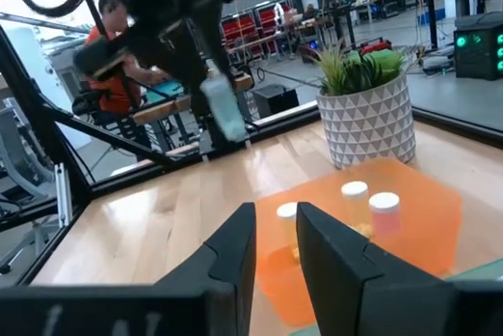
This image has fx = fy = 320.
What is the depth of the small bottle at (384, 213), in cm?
28.4
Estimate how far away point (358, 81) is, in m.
0.433
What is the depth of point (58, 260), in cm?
53.2
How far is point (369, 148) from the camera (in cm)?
45.1
